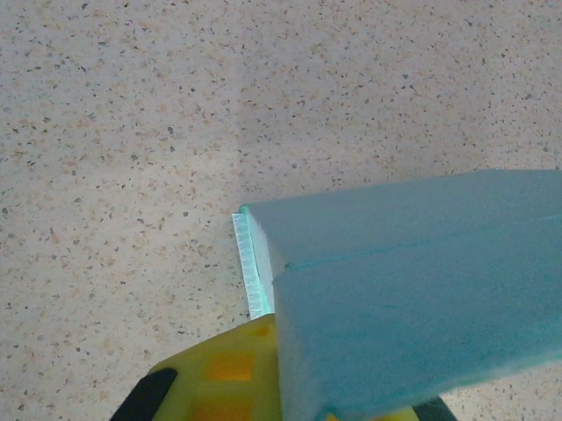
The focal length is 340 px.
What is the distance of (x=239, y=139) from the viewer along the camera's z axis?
0.709 feet

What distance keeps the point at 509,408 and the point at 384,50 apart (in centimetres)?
26.6

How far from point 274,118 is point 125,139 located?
0.302ft

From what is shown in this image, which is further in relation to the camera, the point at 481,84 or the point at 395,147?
the point at 481,84

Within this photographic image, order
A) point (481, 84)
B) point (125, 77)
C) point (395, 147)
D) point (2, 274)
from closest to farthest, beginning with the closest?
1. point (2, 274)
2. point (125, 77)
3. point (395, 147)
4. point (481, 84)

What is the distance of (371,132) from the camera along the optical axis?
0.24 meters

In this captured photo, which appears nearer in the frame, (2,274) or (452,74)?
(2,274)

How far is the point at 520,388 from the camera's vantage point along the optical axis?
0.24 metres

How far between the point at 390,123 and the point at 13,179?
235 millimetres

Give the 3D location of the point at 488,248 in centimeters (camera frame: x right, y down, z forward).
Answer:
(5.4, 1.0, 8.9)

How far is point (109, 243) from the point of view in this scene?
7.60 inches

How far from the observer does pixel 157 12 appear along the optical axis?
215 mm

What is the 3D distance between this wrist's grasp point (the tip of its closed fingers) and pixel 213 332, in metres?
0.12

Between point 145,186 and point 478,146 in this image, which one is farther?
point 478,146

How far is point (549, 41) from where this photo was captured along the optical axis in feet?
0.92

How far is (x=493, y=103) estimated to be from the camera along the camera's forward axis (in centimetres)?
26.2

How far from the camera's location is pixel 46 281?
18.4cm

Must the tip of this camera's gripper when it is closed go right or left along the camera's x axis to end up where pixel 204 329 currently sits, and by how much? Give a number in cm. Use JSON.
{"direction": "left", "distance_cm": 4.6}

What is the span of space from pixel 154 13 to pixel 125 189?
11.4cm

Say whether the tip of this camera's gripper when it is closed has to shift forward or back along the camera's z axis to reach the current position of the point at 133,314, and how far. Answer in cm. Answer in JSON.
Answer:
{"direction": "forward", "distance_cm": 9.8}

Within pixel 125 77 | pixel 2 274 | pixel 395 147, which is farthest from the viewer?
pixel 395 147

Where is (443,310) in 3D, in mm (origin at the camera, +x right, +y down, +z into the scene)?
(31, 19, 65)

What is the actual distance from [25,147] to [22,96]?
0.03 m

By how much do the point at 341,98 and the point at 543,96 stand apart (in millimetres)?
176

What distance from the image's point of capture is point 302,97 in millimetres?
228

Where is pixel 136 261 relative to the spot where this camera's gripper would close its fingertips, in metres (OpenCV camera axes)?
(-0.084, -0.005, 0.102)

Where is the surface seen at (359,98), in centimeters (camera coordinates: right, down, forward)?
(5.5, -7.8, 23.7)
